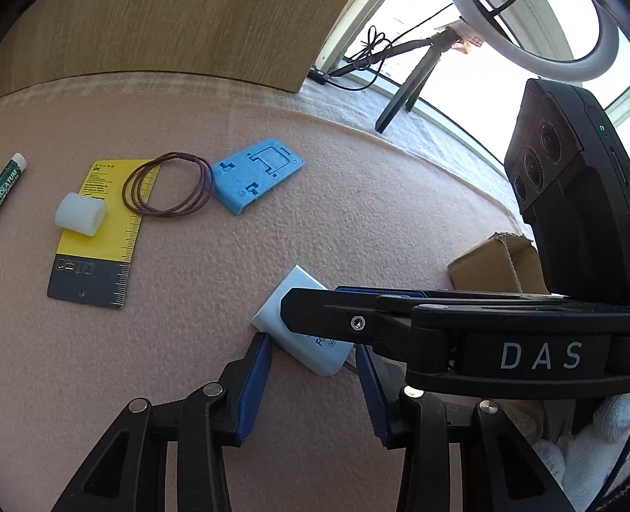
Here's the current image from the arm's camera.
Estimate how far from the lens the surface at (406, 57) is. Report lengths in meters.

0.362

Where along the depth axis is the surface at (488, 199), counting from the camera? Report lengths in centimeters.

41.4

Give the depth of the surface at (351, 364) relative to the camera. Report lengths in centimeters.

14.0

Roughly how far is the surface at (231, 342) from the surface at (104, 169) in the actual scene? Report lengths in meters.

0.135

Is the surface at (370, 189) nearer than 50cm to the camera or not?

Yes.

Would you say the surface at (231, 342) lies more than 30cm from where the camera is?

No.

